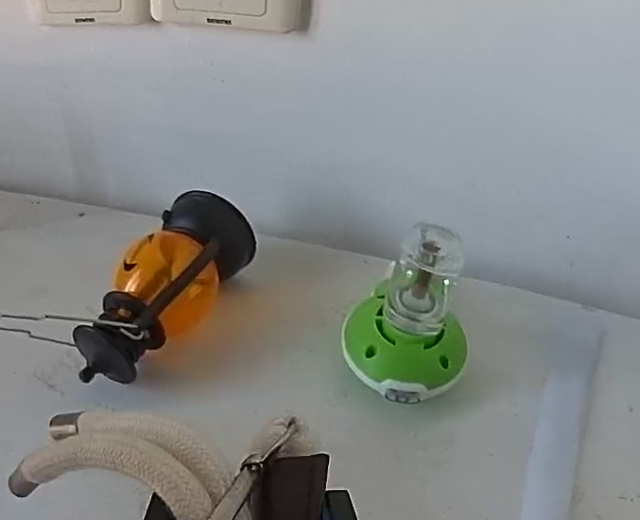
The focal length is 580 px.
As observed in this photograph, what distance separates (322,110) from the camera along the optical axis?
0.326 metres

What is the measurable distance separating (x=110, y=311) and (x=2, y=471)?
9.5 centimetres

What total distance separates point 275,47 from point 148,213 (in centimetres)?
15.8

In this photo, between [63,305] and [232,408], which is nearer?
[232,408]

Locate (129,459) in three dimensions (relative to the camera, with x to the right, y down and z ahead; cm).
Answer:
(-4.0, 4.1, 11.1)

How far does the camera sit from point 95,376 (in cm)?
28.1

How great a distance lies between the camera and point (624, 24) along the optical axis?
251 mm

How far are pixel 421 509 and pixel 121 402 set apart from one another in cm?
15.4

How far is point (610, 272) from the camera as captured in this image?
13.46 inches

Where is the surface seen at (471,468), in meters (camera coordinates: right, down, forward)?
(0.074, 0.095, 0.257)

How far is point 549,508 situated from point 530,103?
0.670 ft

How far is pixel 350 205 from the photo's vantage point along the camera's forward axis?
14.23 inches

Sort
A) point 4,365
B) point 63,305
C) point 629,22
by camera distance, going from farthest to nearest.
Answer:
1. point 63,305
2. point 4,365
3. point 629,22

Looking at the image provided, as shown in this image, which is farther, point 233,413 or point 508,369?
point 508,369

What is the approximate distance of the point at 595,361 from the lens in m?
0.313

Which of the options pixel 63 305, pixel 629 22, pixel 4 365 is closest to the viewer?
pixel 629 22

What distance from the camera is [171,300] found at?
0.874ft

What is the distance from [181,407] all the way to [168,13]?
214mm

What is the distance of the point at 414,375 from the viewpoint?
0.266 metres

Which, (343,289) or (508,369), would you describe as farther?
(343,289)

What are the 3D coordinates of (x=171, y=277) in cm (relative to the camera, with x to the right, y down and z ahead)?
(-7.1, 0.8, 27.6)

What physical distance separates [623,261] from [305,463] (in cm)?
29.7

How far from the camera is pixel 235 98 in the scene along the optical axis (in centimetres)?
33.2
